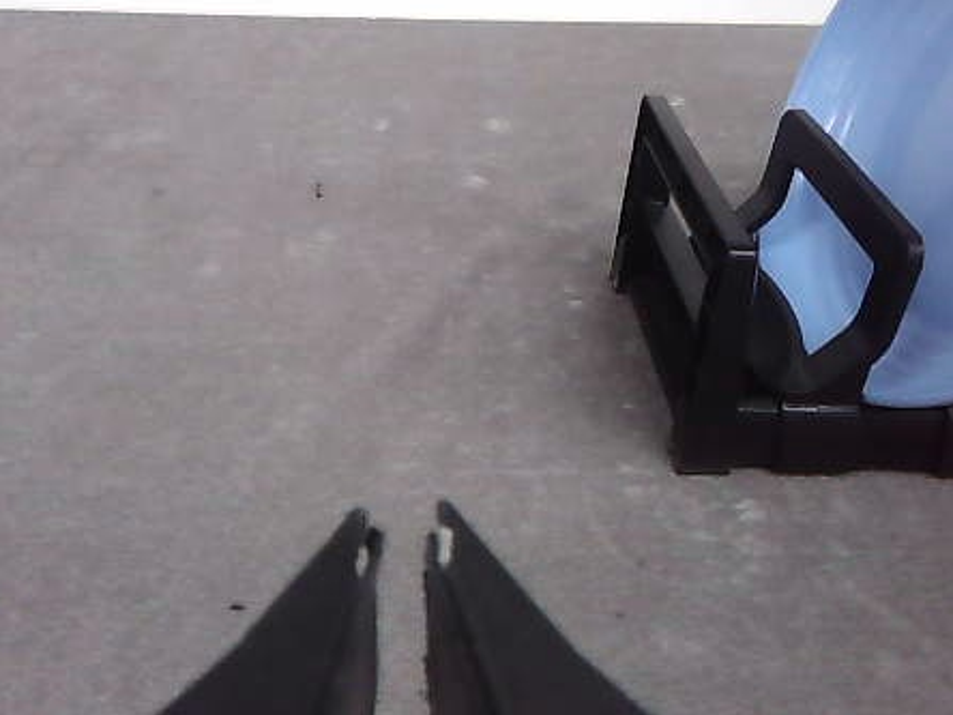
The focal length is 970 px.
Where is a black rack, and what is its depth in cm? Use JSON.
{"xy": [758, 402], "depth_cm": 30.3}
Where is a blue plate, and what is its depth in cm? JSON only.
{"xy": [930, 74], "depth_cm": 35.7}
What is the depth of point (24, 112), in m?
0.550
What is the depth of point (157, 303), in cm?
38.3
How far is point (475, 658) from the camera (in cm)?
8.8
